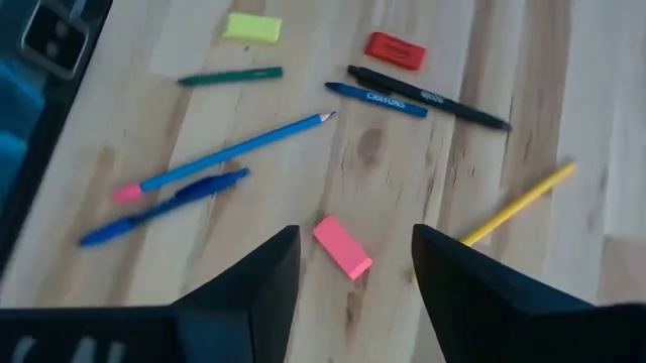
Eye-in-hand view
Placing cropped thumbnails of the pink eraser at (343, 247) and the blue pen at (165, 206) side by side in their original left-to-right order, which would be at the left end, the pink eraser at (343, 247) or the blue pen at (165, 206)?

the blue pen

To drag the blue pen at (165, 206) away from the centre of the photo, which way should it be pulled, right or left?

left

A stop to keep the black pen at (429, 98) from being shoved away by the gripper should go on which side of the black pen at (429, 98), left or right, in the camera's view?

right

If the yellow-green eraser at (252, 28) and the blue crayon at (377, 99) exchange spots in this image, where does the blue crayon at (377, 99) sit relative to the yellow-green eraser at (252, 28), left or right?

left

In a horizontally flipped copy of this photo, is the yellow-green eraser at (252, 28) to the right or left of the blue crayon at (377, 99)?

right

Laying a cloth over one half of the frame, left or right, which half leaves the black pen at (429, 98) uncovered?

left

